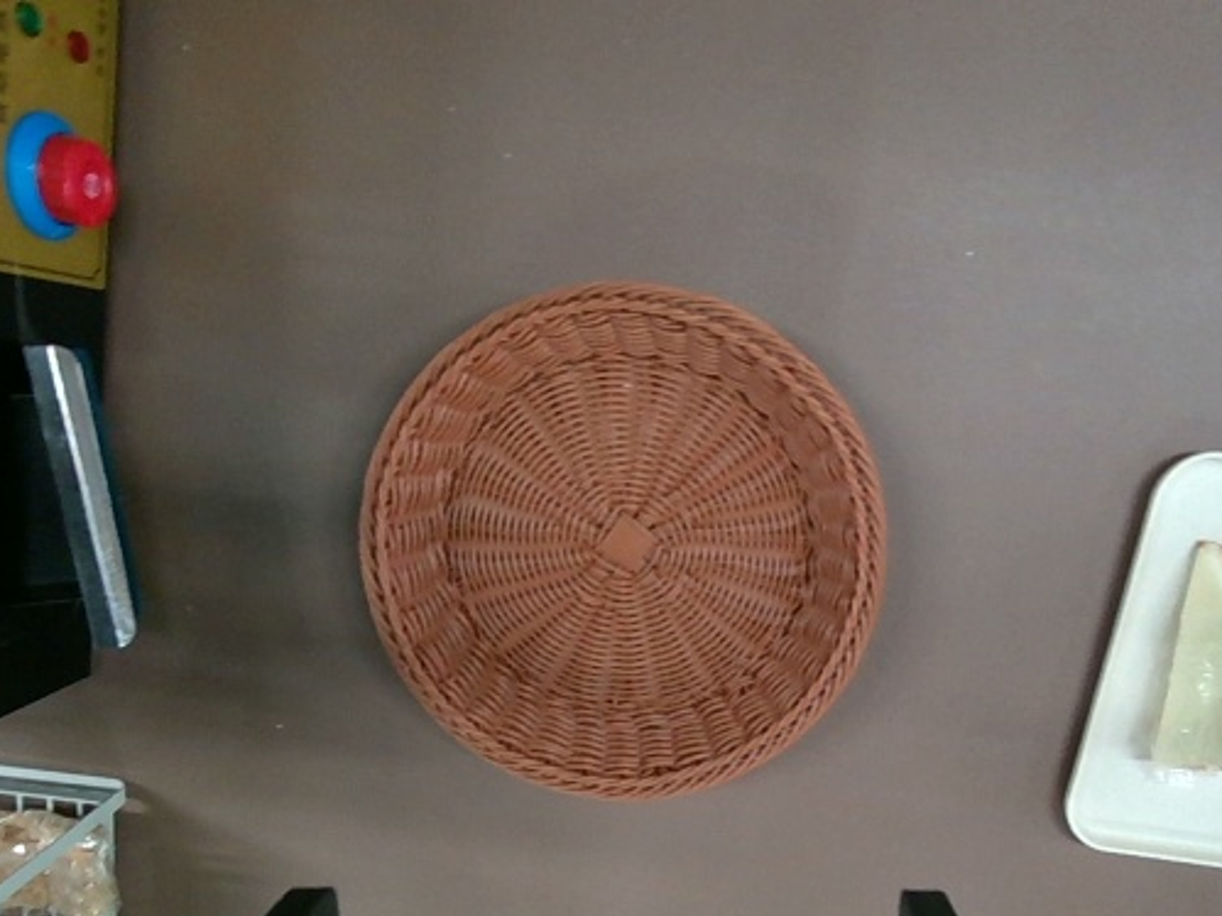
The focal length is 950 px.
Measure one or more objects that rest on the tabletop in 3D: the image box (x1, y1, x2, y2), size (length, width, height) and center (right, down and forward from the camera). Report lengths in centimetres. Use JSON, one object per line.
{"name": "brown wicker basket", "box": [362, 284, 884, 798], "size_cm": [28.2, 28.2, 5.8], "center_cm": [0.8, 5.2, 55.4]}

